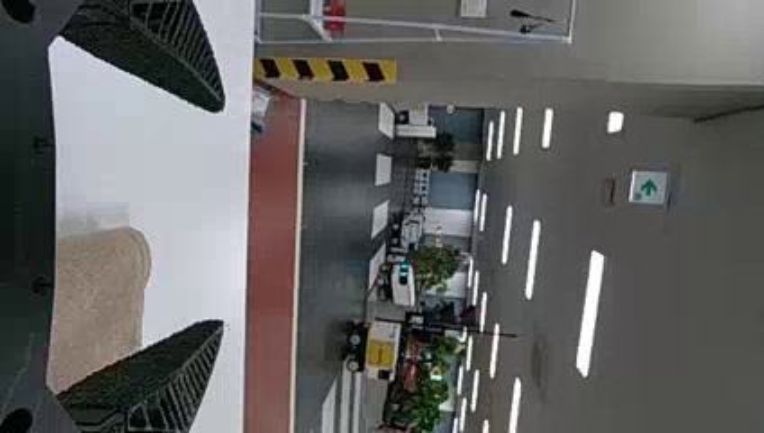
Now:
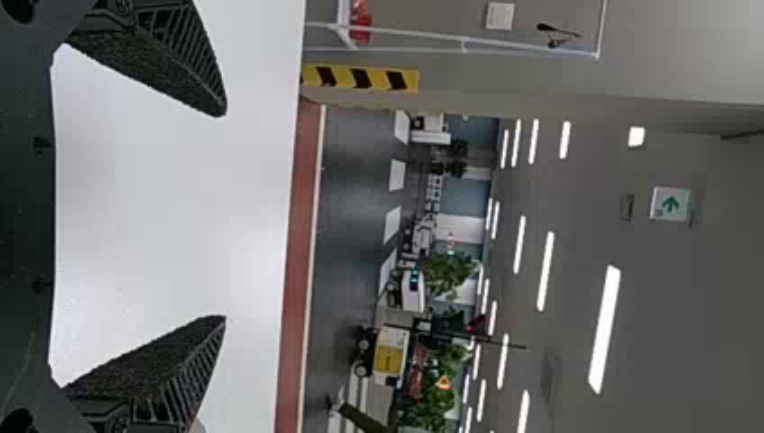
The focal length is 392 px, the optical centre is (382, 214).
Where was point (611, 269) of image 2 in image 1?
[595, 255]
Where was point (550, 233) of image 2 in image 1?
[536, 222]
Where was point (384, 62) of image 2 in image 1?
[360, 53]
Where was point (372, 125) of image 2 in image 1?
[355, 119]
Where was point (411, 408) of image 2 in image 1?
[406, 401]
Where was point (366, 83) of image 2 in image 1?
[344, 76]
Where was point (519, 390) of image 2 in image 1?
[511, 378]
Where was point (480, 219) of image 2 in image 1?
[468, 211]
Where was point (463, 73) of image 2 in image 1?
[440, 62]
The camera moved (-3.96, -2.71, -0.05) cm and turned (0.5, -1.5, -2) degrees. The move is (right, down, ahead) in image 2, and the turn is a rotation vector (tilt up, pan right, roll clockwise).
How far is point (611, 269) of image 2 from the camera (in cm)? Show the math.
In image 1: (595, 255)
Lens distortion: small
Corrected for the turn = (595, 255) rotated by (-0.5, 1.5, 2) degrees = (607, 267)
Shift in x = 607 − 611 = -4 px, too small to triangulate
Estimated depth ≈ 374.0 cm
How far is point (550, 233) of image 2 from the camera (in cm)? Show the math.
In image 1: (536, 222)
Lens distortion: small
Corrected for the turn = (536, 222) rotated by (-0.5, 1.5, 2) degrees = (548, 231)
Shift in x = 548 − 550 = -2 px, too small to triangulate
Estimated depth ≈ 617.9 cm
